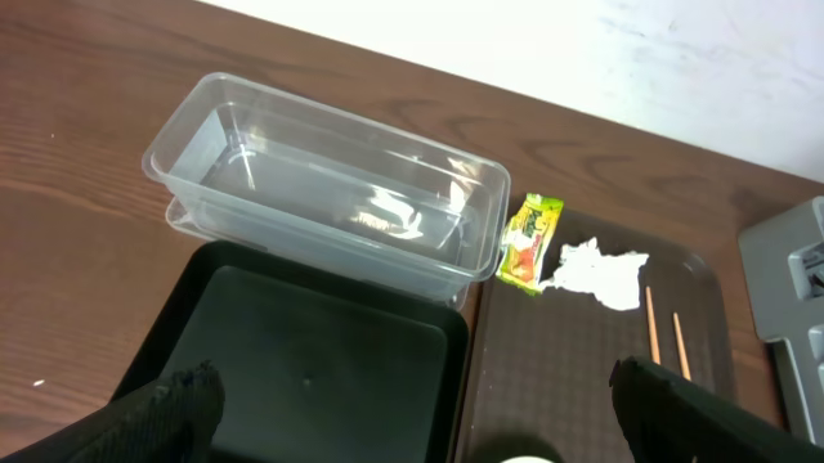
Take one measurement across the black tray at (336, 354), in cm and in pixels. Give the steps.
True span ~ 27.6 cm
Edges: (154, 328), (455, 418)
Span in pixels = sqrt((455 - 154)**2 + (418 - 328)**2) = 314 px
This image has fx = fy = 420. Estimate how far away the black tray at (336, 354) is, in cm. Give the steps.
Distance = focal length * true span / span in pixels = 420 * 27.6 / 314 = 36.9 cm
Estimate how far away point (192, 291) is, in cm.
38.9
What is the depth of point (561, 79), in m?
0.599
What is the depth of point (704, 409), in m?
0.068
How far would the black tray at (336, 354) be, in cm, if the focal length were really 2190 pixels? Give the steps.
Distance = focal length * true span / span in pixels = 2190 * 27.6 / 314 = 192.5 cm
